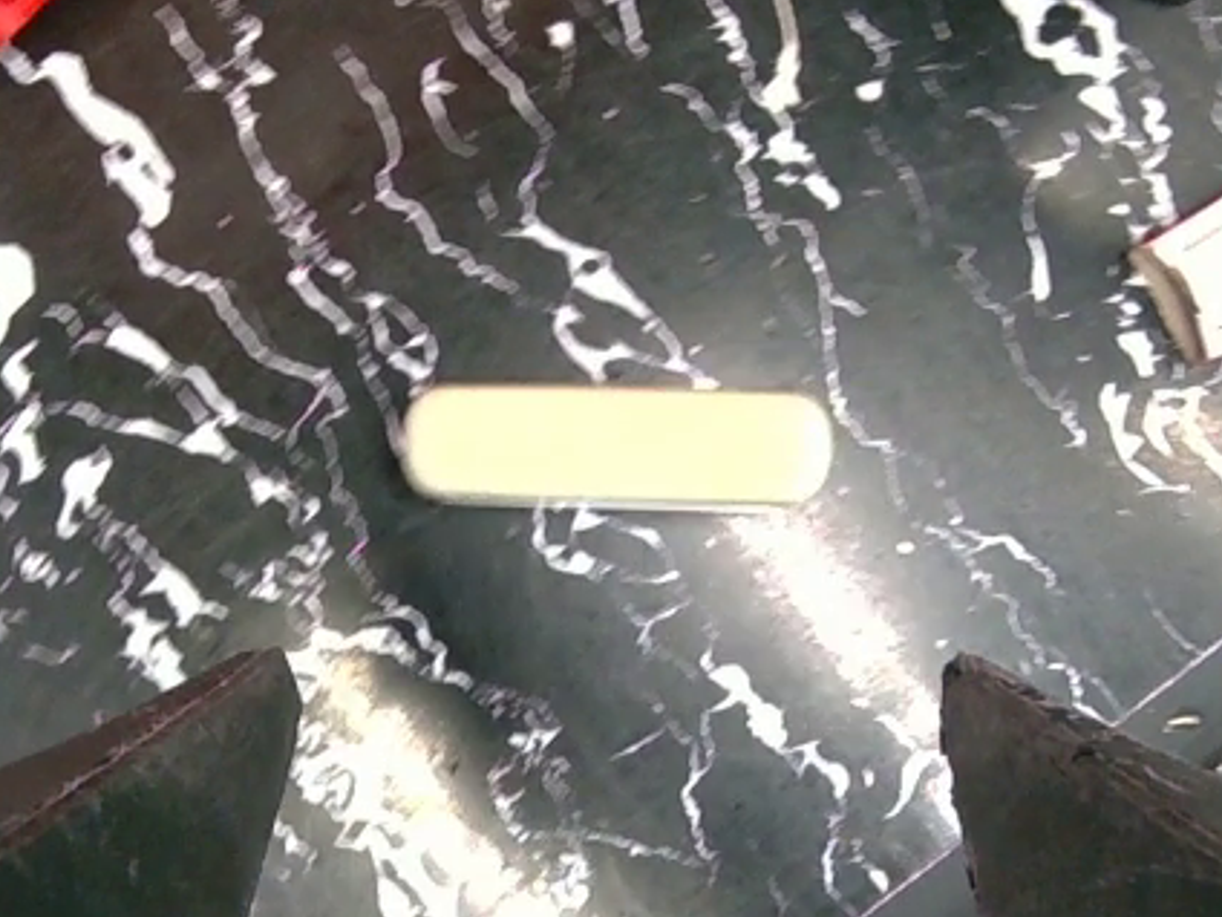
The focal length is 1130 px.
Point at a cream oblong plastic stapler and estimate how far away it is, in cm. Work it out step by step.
Pixel: (482, 445)
Edges: (404, 443), (831, 452)
Span in pixels = √((831 − 404)² + (452 − 443)²) = 427 px
Actual span ≈ 10.4 cm
Distance = focal length × actual span / span in pixels = 1130 × 10.4 / 427 = 27.5 cm
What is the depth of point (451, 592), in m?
0.31
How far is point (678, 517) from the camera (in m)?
0.32
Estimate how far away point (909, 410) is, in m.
0.33
